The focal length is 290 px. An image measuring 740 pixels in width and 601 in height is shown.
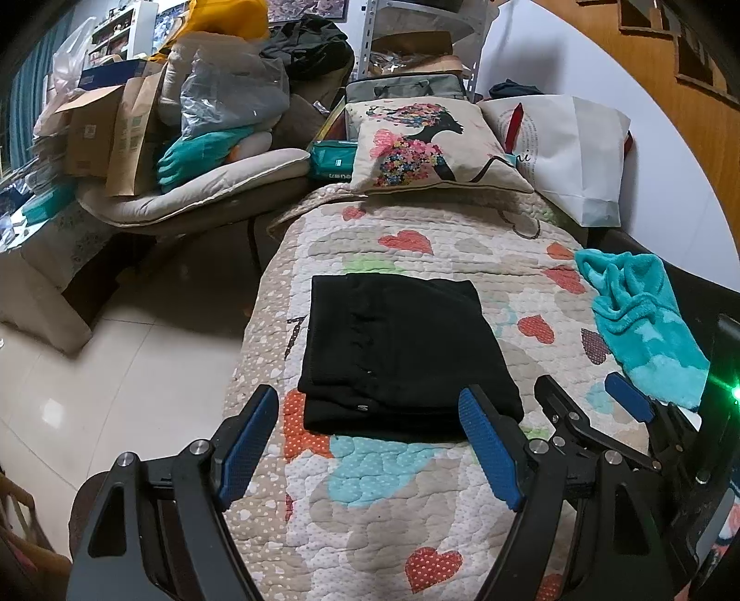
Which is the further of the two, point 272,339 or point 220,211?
point 220,211

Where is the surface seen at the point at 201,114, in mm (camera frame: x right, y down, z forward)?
(-377, -442, 442)

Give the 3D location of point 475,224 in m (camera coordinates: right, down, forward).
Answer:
(0.218, -0.177, 0.536)

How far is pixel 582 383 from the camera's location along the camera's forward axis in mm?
292

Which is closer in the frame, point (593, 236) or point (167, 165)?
point (167, 165)

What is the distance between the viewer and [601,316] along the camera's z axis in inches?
14.23

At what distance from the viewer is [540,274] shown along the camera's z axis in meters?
0.446

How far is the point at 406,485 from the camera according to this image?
20.2cm

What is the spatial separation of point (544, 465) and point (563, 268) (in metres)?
0.533

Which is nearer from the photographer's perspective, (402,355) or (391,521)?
(391,521)

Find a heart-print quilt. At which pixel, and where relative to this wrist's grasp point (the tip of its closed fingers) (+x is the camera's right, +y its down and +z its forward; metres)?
(416, 485), offset (0.039, 0.110, 0.071)

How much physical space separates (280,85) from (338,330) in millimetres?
818

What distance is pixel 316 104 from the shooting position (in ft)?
2.539

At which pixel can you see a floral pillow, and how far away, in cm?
(430, 143), 47.5 cm

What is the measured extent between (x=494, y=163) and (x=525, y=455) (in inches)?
22.03

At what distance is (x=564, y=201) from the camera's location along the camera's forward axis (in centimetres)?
53.7

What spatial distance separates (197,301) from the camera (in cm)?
82.1

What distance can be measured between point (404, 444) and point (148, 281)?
1124 mm

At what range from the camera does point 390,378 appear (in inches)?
8.77
